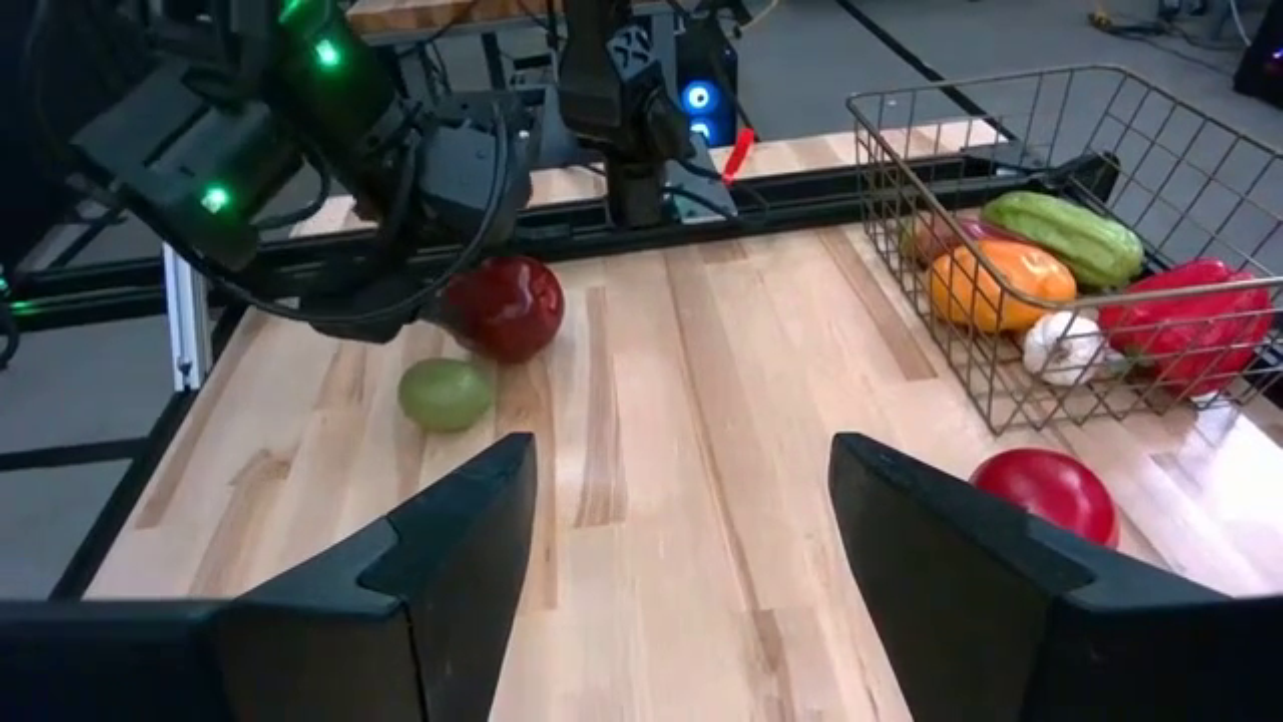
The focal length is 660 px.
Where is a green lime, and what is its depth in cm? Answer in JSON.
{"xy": [444, 392], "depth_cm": 41.8}
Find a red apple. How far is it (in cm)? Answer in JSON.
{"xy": [1035, 478], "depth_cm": 30.9}
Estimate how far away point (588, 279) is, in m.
0.564
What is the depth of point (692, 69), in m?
2.063
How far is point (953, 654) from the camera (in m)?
0.074
